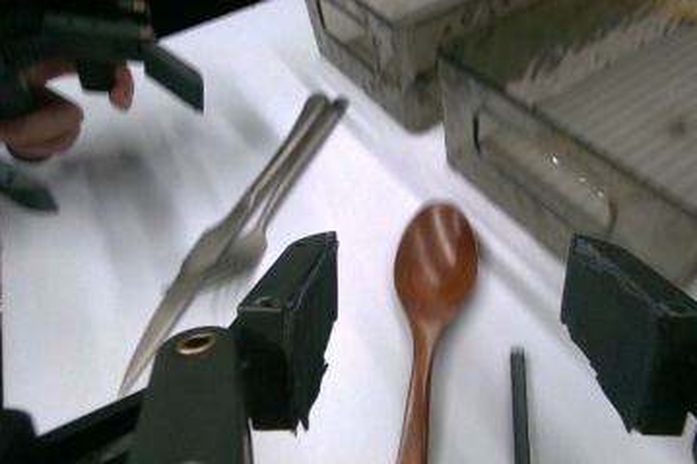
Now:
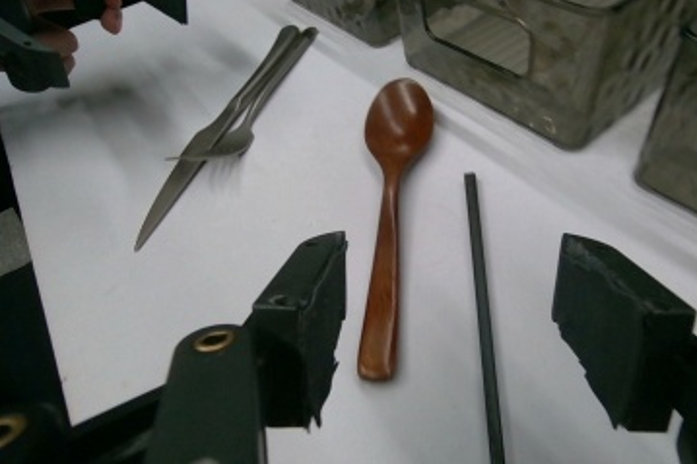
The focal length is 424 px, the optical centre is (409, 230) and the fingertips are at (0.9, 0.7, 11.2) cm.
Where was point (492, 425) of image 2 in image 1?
out of view
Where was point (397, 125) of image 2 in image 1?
[432, 272]
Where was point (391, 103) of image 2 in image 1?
[426, 241]
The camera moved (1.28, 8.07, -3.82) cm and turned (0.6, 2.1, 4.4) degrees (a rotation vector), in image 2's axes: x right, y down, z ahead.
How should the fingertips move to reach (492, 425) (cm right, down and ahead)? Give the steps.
In image 1: out of view, so can't triangulate
Depth ~ 15.0 cm
Right of the camera = (x - centre x) * depth / focal length = (492 - 409) * 15.0 / 424 = 2.9 cm
Down from the camera = (y - centre y) * depth / focal length = (425 - 230) * 15.0 / 424 = 6.9 cm
From the fingertips = (right, down, depth) - fingertips = (2.9, 6.9, 15.0) - (0.9, 0.7, 11.2) = (2.0, 6.2, 3.8) cm
Between the fingers? no
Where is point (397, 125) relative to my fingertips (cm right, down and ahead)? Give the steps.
In image 1: (432, 272)
Lens distortion: small
With the camera's turn undone = (432, 272) rotated by (-0.6, -2.1, -4.4) degrees = (420, 275)
Parallax in y = 275 - 125 = 150 px
Pixels from centre = 275 - 230 = 45 px
Depth = (focal length * move down - pixels from centre * move ahead) / parallax = (424 * 8.07 - 45 * (-3.82)) / 150 = (3421.68 - (-171.9)) / 150 = 3593.58 / 150 = 24.0 cm
Right of the camera = (x - centre x) * depth / focal length = (397 - 409) * 24.0 / 424 = -0.7 cm
Down from the camera = (y - centre y) * depth / focal length = (125 - 230) * 24.0 / 424 = -5.9 cm
From the fingertips = (right, down, depth) - fingertips = (-0.7, -5.9, 24.0) - (0.9, 0.7, 11.2) = (-1.6, -6.6, 12.8) cm
Between the fingers? no
